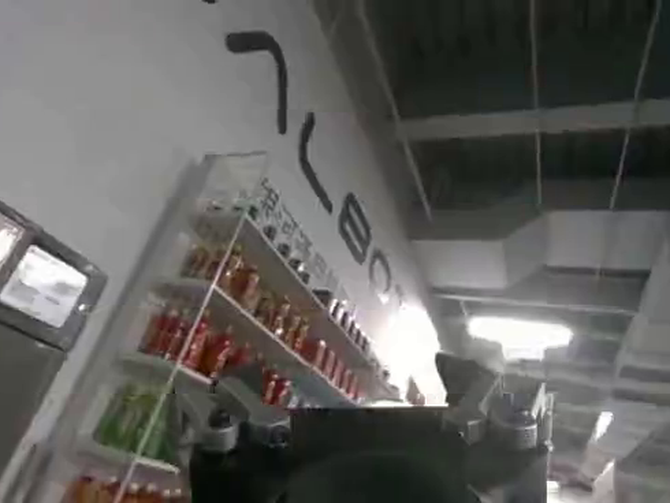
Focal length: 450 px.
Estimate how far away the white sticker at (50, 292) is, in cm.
63.9
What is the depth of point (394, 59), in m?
4.126
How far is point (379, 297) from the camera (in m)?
4.376
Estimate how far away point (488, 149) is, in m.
4.833
